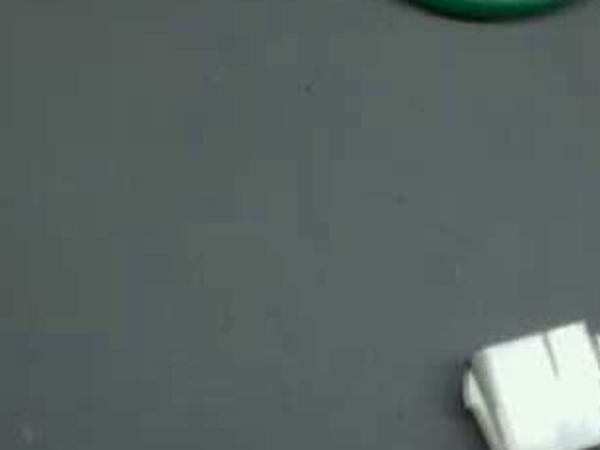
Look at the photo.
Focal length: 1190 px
Q1. Give the depth of the white terminal at (x=547, y=399) relative to the camera. A rough figure will do.
A1. 237 millimeters

Q2. How far does the camera sit from the surface at (x=275, y=251)? A rough figure will do.
A2. 251 millimeters

Q3. Let me know the depth of the surface at (x=220, y=210). A rough figure will do.
A3. 252 millimeters

Q4. Depth reading at the surface at (x=324, y=387)? A rough figure will do.
A4. 244 millimeters

